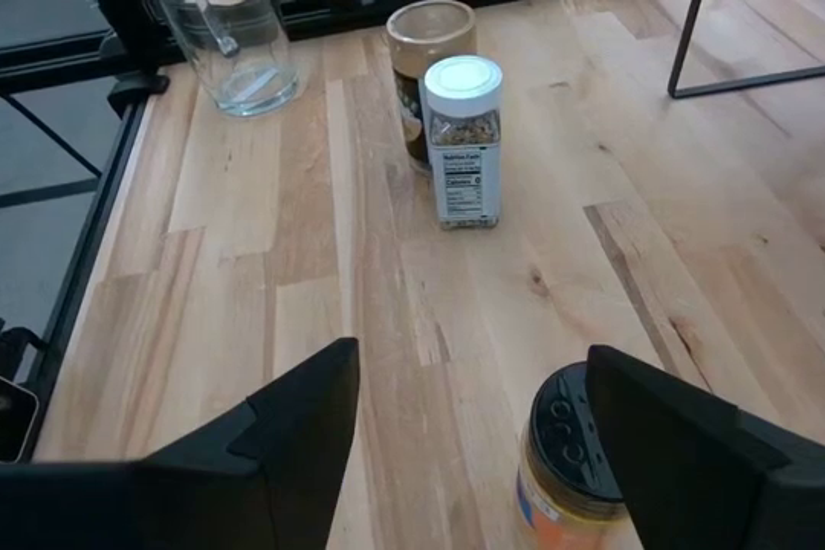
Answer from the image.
Operator: Please give the horizontal and the vertical move that line up the jaws with the tan-lidded jar at (433, 25). Reply in plain English.
Robot: 0.009 metres to the left and 0.098 metres up.
Operator: Suppose you drive the end effector forward by 0.6 metres. Would you still come up short of the tan-lidded jar at (433, 25)? Return a boolean.
Robot: false
Operator: How much approach distance remains between the fingertips and the white-lidded jar at (463, 78)? Reply in plain English.
Robot: Around 0.206 metres to go.
